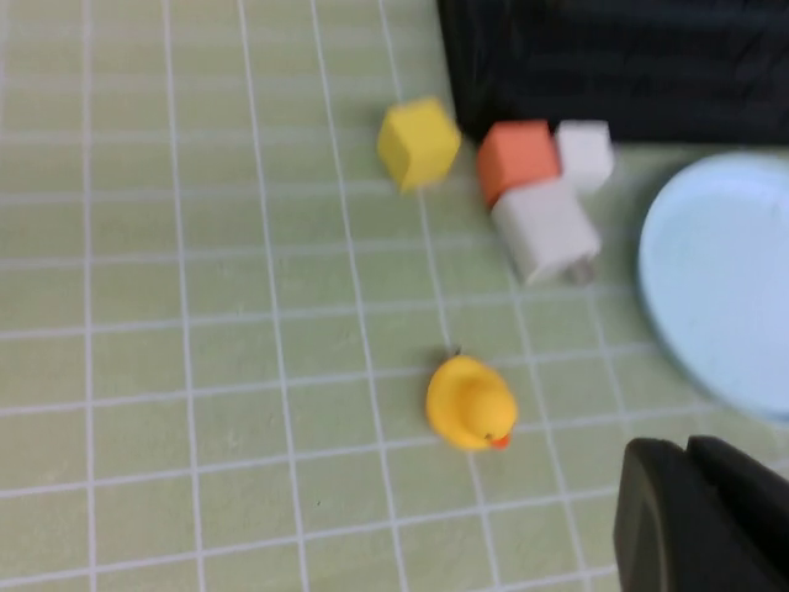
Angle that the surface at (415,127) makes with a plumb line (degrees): 88
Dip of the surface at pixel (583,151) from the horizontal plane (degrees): 2
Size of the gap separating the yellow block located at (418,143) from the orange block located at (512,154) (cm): 2
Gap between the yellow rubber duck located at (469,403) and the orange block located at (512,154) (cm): 11
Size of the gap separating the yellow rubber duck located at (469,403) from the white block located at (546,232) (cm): 7
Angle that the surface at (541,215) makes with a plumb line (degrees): 88
